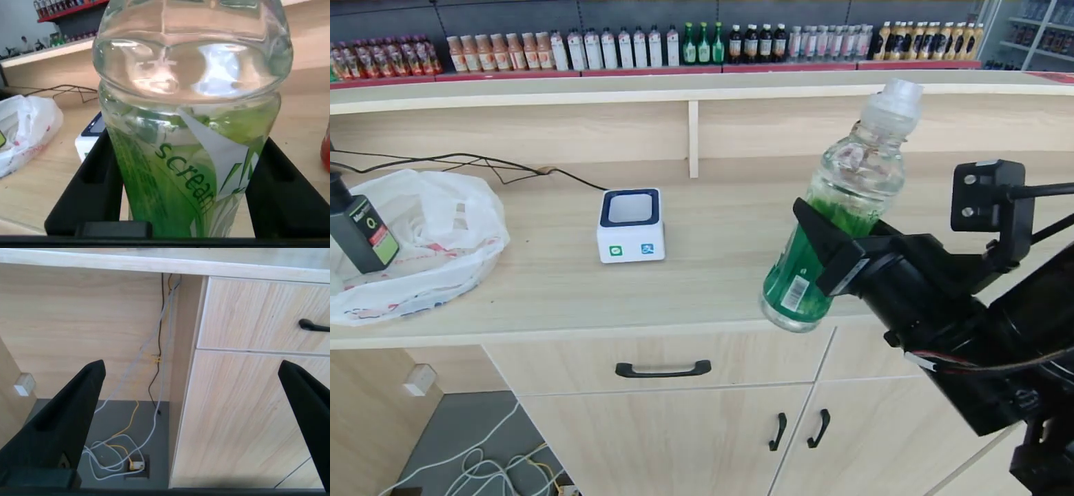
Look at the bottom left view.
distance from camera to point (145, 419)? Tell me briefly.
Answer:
About 124.7 cm from the camera.
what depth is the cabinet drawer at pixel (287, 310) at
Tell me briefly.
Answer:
I'd say 34.4 cm.
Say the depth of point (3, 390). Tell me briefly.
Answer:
I'd say 105.4 cm.
